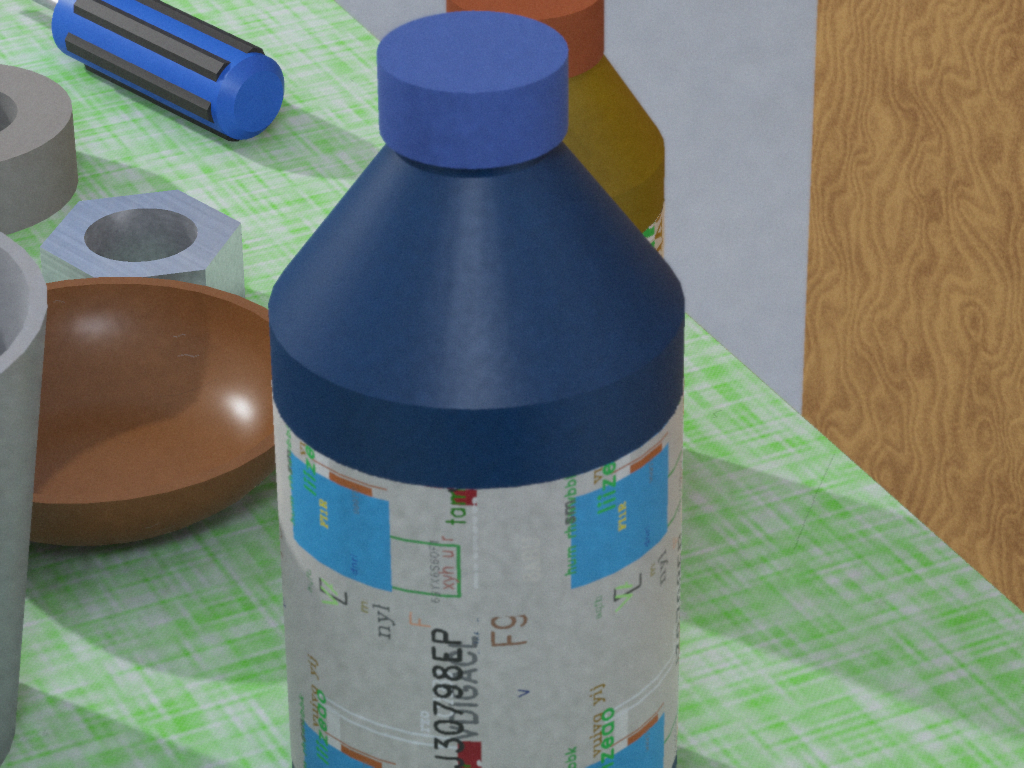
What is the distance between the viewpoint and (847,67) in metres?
1.07

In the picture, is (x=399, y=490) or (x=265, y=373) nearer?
(x=399, y=490)

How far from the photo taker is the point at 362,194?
0.55 meters

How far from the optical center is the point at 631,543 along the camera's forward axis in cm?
56.1

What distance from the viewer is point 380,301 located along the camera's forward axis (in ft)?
1.77

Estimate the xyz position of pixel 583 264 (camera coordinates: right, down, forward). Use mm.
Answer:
(11, -19, 544)

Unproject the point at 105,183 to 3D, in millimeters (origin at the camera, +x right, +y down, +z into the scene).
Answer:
(-97, -48, 825)

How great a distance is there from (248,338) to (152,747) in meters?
0.12

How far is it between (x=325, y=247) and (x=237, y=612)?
136 millimetres

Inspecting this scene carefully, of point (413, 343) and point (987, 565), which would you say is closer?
point (413, 343)

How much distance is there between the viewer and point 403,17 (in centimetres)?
263.7

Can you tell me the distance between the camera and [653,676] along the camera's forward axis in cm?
58.1

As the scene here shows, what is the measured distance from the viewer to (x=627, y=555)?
1.842 ft

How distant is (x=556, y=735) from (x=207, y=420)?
17.4cm

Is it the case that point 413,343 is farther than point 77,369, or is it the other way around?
point 77,369

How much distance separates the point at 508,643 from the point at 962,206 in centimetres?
49.8

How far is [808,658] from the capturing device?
655mm

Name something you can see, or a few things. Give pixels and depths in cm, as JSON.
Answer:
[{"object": "screwdriver", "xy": [173, 62], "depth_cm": 84.1}, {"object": "bottle", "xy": [479, 434], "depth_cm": 53.8}]
